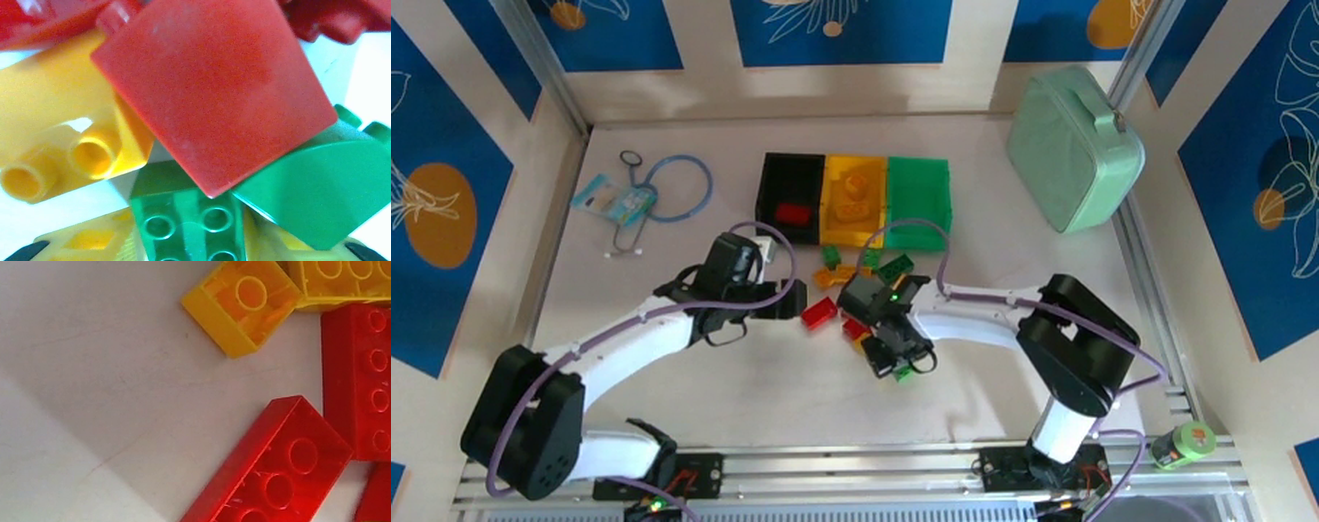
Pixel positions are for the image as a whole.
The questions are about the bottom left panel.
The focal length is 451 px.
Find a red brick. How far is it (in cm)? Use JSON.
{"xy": [268, 490], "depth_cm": 15.8}
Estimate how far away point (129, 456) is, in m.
0.164
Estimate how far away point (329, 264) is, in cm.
18.1
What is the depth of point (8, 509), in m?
0.148
